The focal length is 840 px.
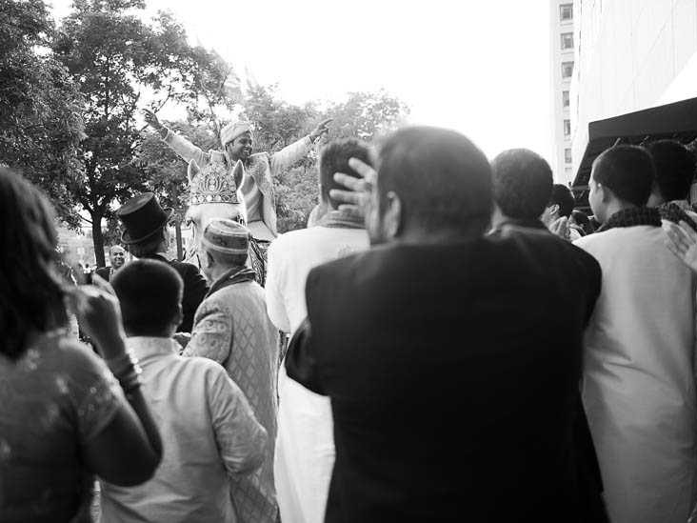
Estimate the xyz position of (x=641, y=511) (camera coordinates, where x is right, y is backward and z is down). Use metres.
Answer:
(1.23, -3.53, 1.05)

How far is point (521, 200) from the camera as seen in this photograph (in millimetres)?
3415

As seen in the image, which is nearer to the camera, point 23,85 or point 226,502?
point 226,502

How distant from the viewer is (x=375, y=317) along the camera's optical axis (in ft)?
6.26

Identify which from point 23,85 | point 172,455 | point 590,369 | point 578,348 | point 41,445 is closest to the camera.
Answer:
point 41,445

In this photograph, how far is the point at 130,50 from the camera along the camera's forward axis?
3890cm

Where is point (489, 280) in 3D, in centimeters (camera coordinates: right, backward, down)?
(33, -193, 4)

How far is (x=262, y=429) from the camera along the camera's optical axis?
319 cm

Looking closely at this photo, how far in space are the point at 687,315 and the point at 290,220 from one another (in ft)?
117

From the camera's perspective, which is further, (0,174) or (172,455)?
(172,455)

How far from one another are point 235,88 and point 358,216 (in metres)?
52.1

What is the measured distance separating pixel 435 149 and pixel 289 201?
38.5 metres

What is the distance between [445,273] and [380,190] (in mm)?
301

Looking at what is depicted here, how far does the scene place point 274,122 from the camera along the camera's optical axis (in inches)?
1583

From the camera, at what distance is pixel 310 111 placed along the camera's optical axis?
42033mm

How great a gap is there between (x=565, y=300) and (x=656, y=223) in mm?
1764

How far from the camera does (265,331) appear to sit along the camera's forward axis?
4305 mm

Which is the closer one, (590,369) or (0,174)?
(0,174)

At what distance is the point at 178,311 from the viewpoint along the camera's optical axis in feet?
10.6

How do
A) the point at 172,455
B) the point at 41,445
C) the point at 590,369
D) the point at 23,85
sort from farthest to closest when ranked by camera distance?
the point at 23,85 → the point at 590,369 → the point at 172,455 → the point at 41,445

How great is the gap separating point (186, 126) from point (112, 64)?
23.9 feet

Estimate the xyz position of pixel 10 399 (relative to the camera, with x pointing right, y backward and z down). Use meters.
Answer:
(-0.72, -1.77, 0.29)

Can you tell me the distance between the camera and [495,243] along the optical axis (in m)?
1.99
